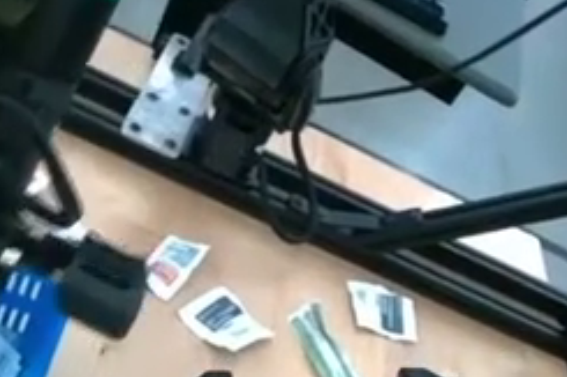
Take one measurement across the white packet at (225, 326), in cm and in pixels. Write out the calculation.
True size: about 4.8 cm
Edges: (198, 298), (245, 346)
Size in the image = sqrt((245 - 198)^2 + (346 - 298)^2) = 67 px
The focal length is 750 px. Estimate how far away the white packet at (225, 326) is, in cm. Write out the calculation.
Distance from the camera = focal length * true size / size in the image = 750 * 4.8 / 67 = 53.7 cm
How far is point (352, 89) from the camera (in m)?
0.954
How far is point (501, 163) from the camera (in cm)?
291.0
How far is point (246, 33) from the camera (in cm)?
53.7
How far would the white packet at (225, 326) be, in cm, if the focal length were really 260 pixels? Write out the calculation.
Distance from the camera = focal length * true size / size in the image = 260 * 4.8 / 67 = 18.6 cm
